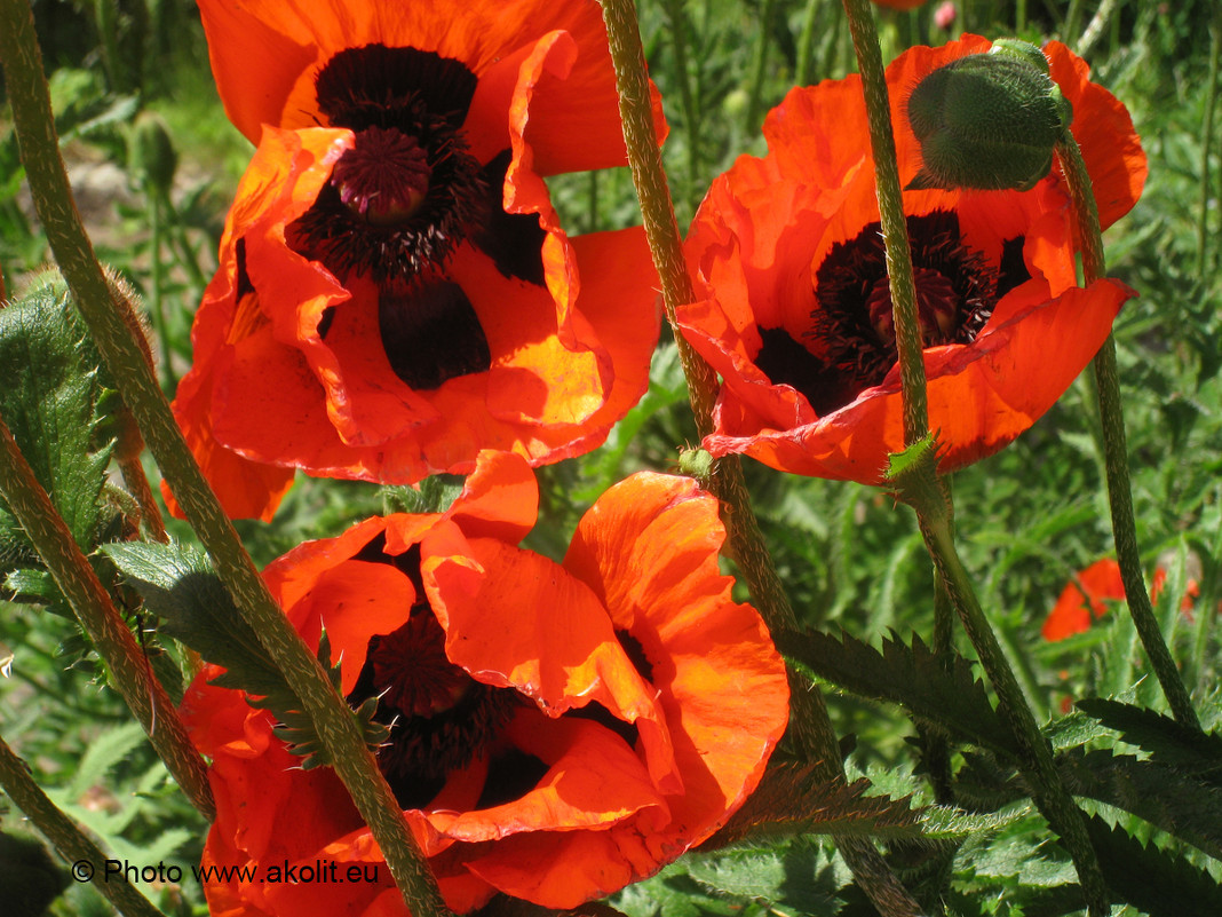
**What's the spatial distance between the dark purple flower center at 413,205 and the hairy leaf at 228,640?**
17.1 centimetres

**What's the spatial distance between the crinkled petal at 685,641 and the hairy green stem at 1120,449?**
11.2 centimetres

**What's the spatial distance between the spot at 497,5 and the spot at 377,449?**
11.9 centimetres

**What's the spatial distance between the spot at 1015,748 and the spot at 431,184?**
22.9 centimetres

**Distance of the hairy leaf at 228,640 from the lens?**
38.0 centimetres

